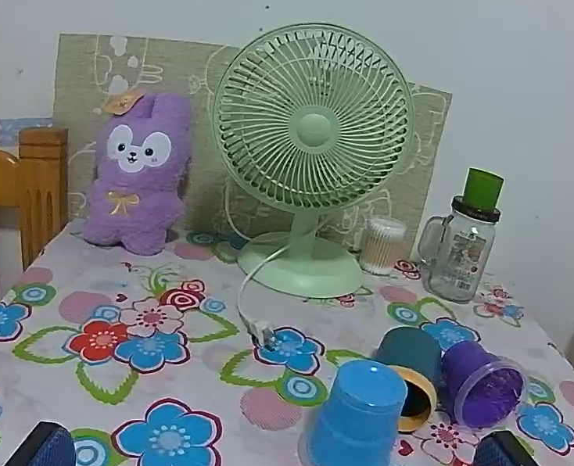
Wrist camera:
- point (461,270) depth: 65 centimeters
- point (447,461) depth: 36 centimeters
- point (254,321) depth: 51 centimeters
- point (193,459) depth: 32 centimeters
- point (374,31) depth: 66 centimeters
- point (497,56) depth: 68 centimeters
